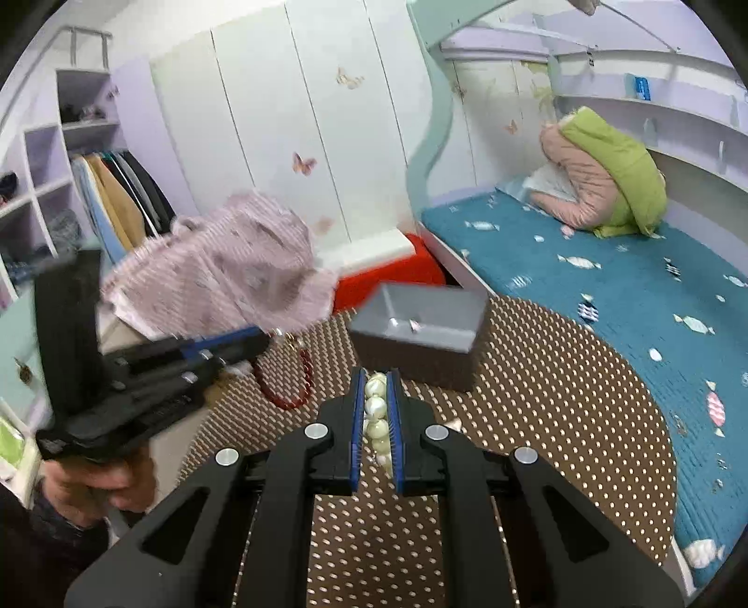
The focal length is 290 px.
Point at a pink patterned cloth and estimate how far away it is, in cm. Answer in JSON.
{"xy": [237, 267], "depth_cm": 85.8}
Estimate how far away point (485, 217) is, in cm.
129.9
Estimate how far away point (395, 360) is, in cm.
31.2
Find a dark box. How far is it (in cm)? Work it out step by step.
Position in the image: (427, 332)
Edges: (406, 378), (428, 286)
Size in the image = √((428 − 406)² + (378 − 286)²) = 95 px
Real size ≈ 11.4 cm
Depth = focal length × real size ÷ size in the image = 290 × 11.4 ÷ 95 = 34.8 cm
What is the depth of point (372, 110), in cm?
122.0
